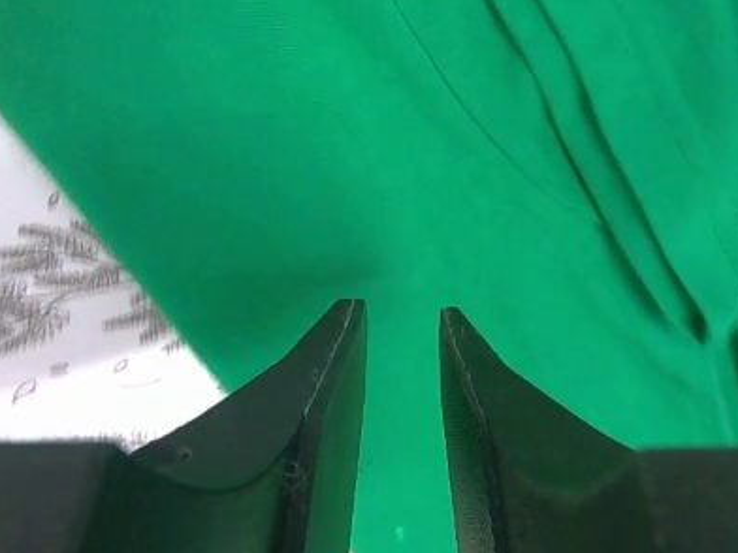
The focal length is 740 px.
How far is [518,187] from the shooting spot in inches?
6.76

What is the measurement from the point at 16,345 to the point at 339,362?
0.086m

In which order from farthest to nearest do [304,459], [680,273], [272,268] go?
[680,273], [272,268], [304,459]

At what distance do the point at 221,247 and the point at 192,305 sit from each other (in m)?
0.015

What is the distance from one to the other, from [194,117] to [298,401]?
0.257 ft

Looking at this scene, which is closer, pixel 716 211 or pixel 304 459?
pixel 304 459

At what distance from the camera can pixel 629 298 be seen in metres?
0.190

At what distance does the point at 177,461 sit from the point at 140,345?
0.329 ft

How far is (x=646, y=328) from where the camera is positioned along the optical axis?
0.194 metres

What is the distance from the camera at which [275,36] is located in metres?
0.148

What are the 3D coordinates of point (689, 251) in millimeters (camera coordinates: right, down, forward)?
(83, -7, 187)

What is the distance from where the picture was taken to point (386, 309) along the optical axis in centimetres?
17.9

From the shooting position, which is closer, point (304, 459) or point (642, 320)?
point (304, 459)

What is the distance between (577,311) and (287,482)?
13.7cm

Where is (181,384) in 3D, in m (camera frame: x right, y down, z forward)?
(-0.043, 0.025, 0.175)

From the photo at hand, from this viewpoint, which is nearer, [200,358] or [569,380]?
[200,358]

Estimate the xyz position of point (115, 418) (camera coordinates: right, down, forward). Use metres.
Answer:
(-0.058, 0.032, 0.174)

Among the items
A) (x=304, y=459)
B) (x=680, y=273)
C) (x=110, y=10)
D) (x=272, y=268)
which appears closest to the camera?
(x=304, y=459)

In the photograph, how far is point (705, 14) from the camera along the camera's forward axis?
0.548 ft

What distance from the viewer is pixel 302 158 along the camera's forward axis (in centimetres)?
15.9

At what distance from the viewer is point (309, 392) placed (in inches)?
3.85

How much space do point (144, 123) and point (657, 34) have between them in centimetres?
11.6

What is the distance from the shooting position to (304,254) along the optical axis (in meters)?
0.168
